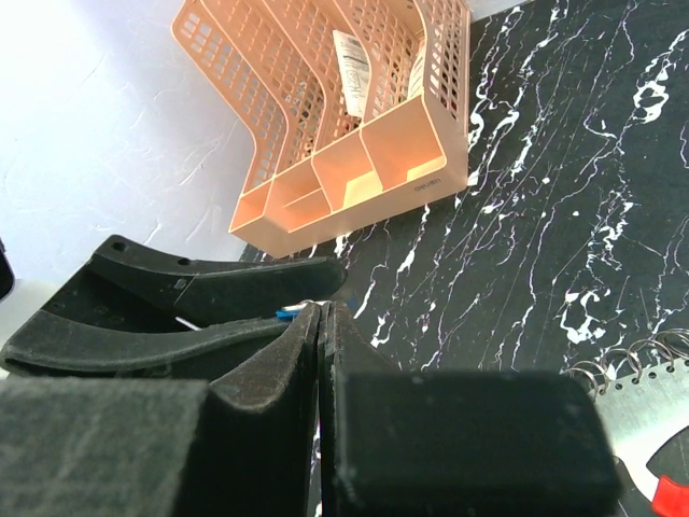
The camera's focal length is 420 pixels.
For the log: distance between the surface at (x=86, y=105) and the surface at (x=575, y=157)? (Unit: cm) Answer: 63.8 cm
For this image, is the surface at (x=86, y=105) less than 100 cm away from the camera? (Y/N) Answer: Y
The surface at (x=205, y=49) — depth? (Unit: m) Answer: 0.635 m
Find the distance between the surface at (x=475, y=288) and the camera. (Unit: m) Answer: 0.381 m
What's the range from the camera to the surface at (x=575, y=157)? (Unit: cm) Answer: 36.9 cm
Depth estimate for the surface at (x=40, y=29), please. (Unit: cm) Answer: 56.4 cm
